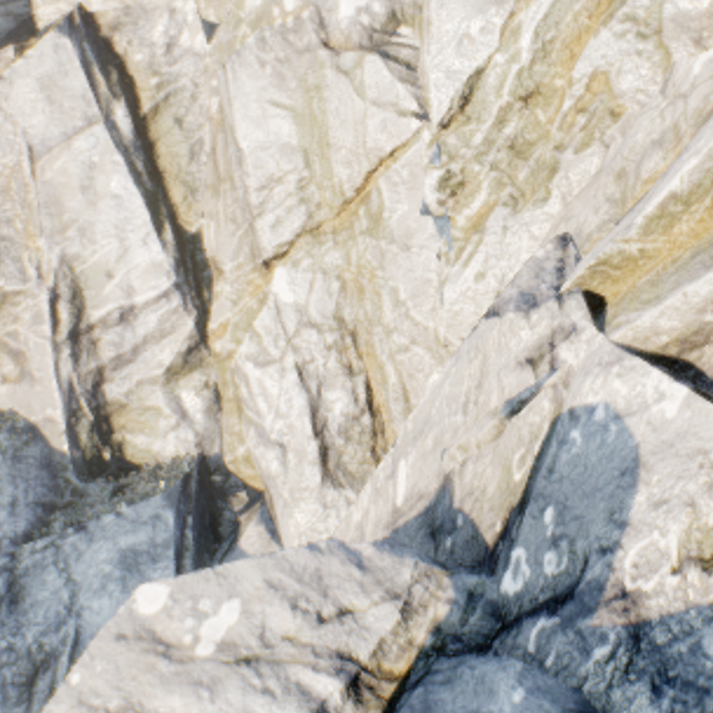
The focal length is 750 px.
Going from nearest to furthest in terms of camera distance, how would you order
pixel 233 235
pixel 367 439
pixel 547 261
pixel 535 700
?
pixel 535 700, pixel 547 261, pixel 367 439, pixel 233 235

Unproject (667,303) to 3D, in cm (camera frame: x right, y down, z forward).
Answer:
(334, -54, 770)

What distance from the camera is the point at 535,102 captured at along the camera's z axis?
527 inches

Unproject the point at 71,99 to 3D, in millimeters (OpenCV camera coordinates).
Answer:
(-7992, -7465, 22442)

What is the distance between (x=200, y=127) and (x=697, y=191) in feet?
55.0

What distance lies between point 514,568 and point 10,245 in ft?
65.0

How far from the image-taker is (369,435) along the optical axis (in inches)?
646

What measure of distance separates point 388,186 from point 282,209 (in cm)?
333

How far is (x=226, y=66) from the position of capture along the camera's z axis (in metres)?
18.8

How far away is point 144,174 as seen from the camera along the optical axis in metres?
22.0

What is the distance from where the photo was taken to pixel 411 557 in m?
8.75

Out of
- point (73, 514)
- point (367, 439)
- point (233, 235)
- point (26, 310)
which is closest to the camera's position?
point (367, 439)

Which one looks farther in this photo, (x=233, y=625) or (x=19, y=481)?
(x=19, y=481)

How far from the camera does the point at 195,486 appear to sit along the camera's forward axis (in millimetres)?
21248

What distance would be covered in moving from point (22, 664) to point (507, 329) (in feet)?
53.2

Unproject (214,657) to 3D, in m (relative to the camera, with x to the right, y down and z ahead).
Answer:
(-1.26, 2.83, 8.58)

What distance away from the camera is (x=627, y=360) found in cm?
786

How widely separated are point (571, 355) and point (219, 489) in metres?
14.3

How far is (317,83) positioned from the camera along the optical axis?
16844mm

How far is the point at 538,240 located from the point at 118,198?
13.6m

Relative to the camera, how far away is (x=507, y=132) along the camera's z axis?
44.7 feet

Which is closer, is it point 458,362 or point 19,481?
point 458,362

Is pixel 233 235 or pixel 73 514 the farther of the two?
pixel 73 514
